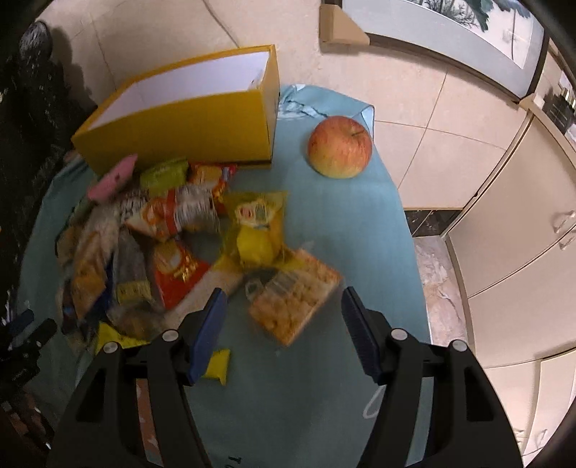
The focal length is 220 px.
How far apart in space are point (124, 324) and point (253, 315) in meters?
0.138

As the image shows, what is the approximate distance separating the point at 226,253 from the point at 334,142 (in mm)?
161

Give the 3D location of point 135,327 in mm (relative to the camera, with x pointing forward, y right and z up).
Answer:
(168, -149, -91)

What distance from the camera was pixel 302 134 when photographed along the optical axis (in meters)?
0.329

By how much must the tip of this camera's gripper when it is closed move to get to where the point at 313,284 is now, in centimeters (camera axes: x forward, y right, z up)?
(5.3, 2.2, -0.5)

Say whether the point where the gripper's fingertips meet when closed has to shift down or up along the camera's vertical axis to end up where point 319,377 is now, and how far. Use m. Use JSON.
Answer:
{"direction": "down", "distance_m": 0.089}

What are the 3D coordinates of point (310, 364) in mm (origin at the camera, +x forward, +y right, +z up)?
(172, 22, -115)

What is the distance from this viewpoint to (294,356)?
6.98 inches

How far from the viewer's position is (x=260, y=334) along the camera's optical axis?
7.47 inches

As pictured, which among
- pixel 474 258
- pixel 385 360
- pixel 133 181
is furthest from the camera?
pixel 474 258

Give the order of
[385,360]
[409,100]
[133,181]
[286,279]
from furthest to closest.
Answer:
[409,100], [133,181], [286,279], [385,360]

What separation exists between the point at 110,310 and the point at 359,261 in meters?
0.268

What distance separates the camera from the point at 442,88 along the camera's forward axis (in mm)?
359

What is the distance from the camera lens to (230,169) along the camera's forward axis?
275 millimetres

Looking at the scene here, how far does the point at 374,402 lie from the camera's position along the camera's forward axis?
0.481 ft

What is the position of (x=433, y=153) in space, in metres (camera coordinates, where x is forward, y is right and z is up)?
(0.565, 0.480, 0.264)

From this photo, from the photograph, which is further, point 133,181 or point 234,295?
point 133,181

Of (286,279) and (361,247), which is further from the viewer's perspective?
(361,247)

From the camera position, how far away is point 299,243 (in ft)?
0.768

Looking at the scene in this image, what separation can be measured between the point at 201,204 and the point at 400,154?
60.9 centimetres

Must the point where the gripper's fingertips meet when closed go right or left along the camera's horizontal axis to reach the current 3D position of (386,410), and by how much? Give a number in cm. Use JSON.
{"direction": "right", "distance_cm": 2.6}

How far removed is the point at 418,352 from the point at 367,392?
139mm

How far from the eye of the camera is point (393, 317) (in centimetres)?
18.7

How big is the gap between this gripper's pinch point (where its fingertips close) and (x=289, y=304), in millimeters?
51

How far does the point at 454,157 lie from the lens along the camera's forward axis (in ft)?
1.848

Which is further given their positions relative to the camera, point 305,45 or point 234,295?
point 305,45

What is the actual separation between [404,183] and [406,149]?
17.0 centimetres
